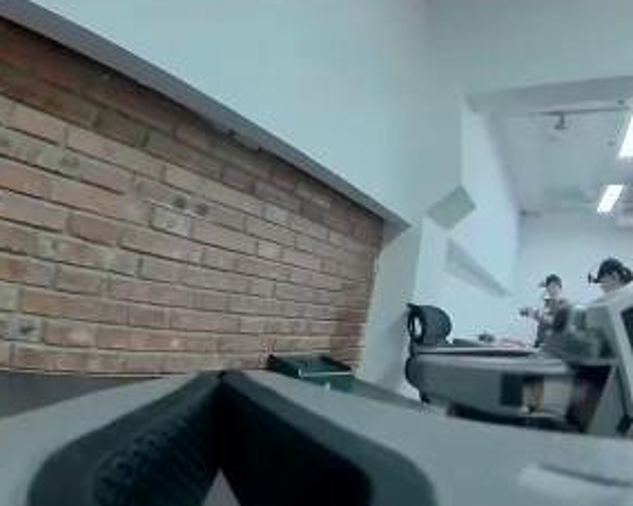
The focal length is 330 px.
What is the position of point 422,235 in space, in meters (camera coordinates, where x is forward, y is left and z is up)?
(1.641, -0.505, 0.079)

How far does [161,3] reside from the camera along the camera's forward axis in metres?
0.517

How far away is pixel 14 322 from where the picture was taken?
48.0 cm

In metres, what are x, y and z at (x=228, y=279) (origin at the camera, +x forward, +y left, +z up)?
(0.926, 0.243, -0.078)

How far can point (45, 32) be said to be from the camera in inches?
15.94

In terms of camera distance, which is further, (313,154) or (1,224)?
(313,154)

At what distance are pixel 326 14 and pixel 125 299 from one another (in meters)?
1.058

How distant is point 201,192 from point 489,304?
447.5 cm

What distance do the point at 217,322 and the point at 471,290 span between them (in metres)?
3.396

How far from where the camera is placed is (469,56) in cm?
171.0

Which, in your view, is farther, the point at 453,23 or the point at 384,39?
the point at 453,23

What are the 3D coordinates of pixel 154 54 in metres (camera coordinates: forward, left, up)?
(0.528, 0.295, 0.386)

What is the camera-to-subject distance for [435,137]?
169.1 centimetres

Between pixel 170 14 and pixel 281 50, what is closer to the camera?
pixel 170 14

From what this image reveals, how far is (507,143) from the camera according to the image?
12.546 feet

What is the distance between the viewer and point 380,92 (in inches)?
50.90

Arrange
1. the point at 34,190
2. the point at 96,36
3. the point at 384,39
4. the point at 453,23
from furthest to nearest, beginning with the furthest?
the point at 453,23
the point at 384,39
the point at 34,190
the point at 96,36

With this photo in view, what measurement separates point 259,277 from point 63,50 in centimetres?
80.5

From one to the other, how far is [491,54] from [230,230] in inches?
69.14

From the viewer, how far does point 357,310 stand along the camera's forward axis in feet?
5.151

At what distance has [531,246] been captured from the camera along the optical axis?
5.409 meters

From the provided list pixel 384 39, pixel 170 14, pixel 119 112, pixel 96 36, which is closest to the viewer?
pixel 96 36

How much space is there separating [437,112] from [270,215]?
1207mm
